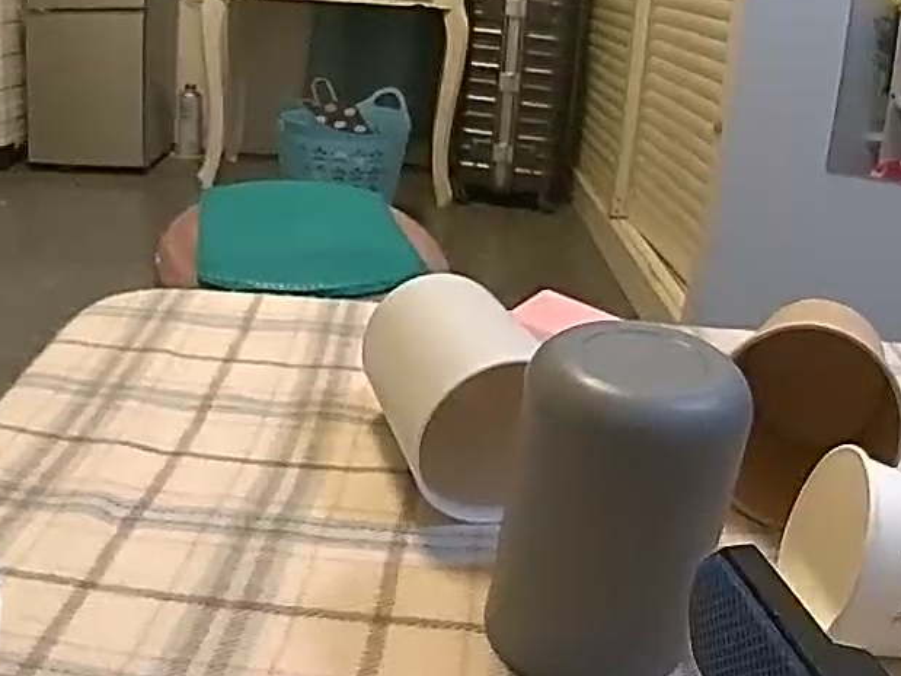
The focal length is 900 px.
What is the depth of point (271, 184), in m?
0.933
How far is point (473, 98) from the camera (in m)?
2.535
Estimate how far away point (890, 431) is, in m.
0.306
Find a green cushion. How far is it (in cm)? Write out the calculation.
Position in the image: (271, 233)
Opposite edges: (200, 232), (410, 243)
Apparent size = √((410 - 200)² + (243 - 232)²) = 210 px
Actual size ≈ 18.7 cm
Depth = focal length × actual size / apparent size = 900 × 18.7 / 210 = 80.1 cm
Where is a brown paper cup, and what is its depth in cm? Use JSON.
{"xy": [812, 364], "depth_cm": 33.3}
